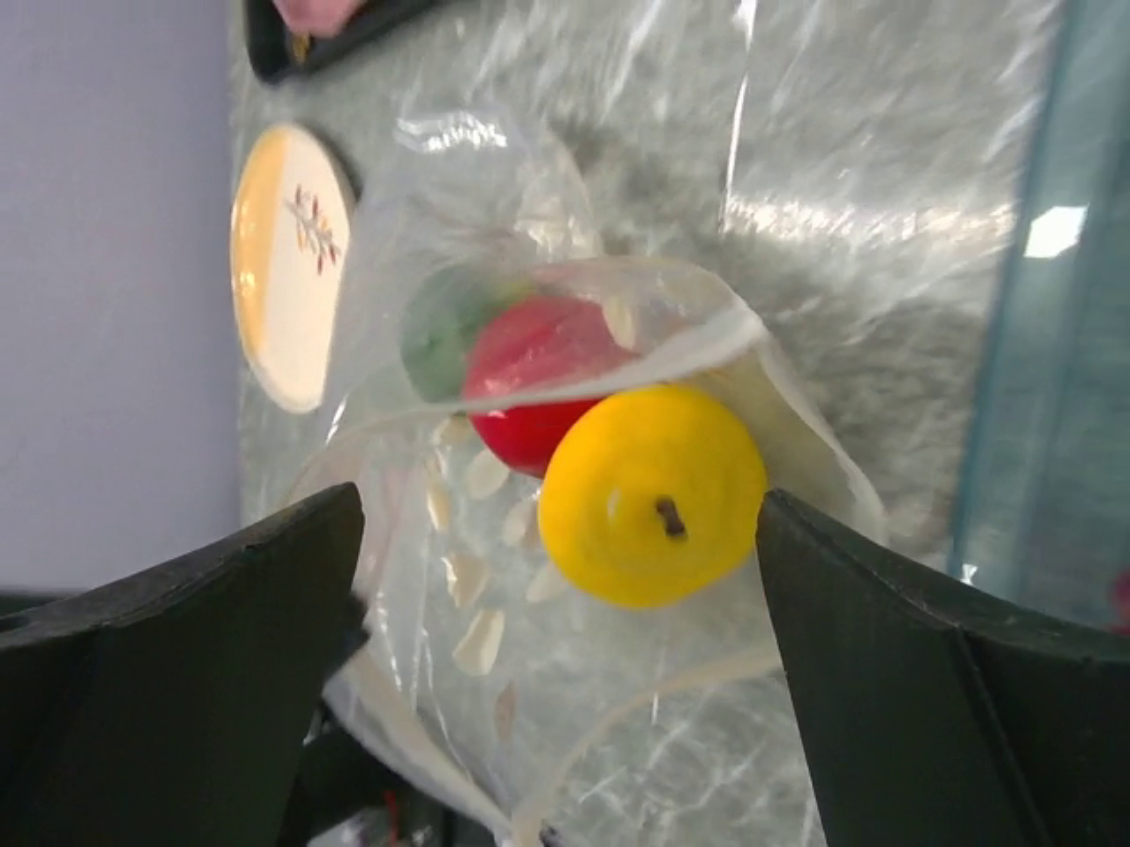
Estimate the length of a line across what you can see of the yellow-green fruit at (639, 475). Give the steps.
Physical size ~ 7.3 cm
Edge pixels: (602, 400), (697, 590)
Apparent size = sqrt((697 - 602)**2 + (590 - 400)**2) = 212 px
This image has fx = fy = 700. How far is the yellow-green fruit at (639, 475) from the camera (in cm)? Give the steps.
Distance = focal length * physical size / apparent size = 700 * 7.3 / 212 = 24.1 cm
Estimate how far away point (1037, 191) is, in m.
0.200
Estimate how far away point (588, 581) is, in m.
0.242
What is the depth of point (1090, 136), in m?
0.190
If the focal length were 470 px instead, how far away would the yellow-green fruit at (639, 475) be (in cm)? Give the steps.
Distance = focal length * physical size / apparent size = 470 * 7.3 / 212 = 16.2 cm
